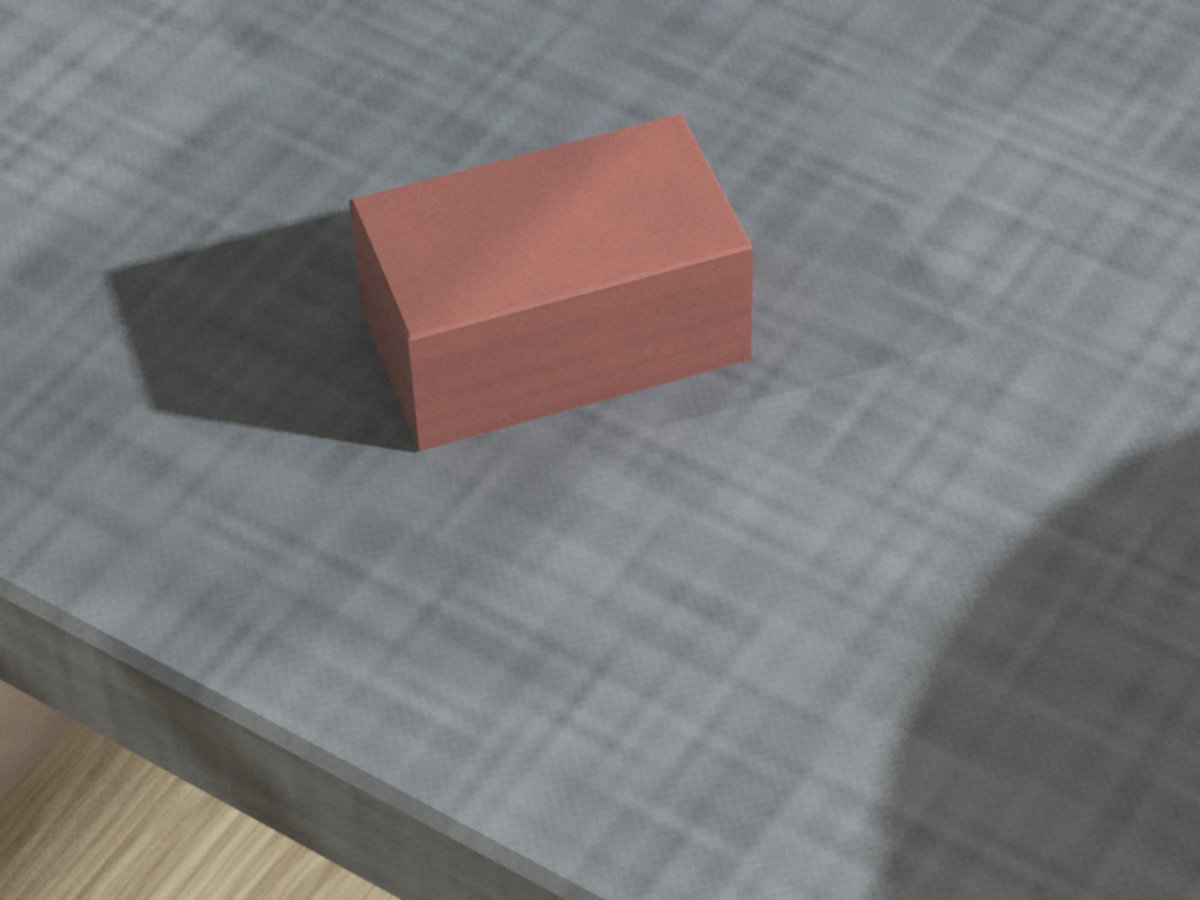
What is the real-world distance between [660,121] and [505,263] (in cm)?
4.1

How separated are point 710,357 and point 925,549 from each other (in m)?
0.050

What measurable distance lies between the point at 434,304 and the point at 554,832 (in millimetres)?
88

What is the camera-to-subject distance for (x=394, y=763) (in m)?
0.491

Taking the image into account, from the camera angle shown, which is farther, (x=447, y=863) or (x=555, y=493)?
(x=555, y=493)

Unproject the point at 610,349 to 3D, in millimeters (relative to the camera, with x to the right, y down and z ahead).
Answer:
(2, -16, 528)

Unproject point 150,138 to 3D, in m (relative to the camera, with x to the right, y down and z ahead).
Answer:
(-0.080, -0.055, 0.581)

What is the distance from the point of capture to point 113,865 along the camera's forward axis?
1.613m

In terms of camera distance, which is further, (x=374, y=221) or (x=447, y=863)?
(x=374, y=221)

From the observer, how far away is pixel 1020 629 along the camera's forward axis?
505 mm

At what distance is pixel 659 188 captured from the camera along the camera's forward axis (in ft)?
1.740

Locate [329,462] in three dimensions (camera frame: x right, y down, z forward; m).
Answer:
(-0.044, 0.002, 0.530)

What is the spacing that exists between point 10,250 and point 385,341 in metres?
0.074

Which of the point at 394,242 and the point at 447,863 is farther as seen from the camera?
the point at 394,242

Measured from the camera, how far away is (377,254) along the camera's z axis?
52.2cm

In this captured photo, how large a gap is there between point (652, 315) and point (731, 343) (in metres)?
0.018

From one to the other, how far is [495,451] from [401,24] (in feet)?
0.345

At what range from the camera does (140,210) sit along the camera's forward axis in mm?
569

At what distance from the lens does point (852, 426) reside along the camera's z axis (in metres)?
0.533

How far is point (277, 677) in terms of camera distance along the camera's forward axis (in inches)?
19.78

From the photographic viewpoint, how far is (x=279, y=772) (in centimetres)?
50.3
